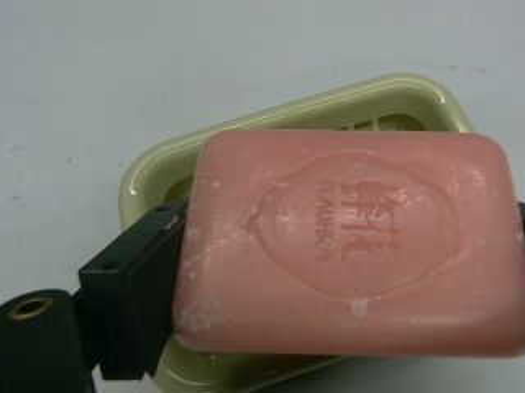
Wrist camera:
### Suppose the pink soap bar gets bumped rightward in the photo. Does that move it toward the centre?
no

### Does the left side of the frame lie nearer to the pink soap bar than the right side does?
no

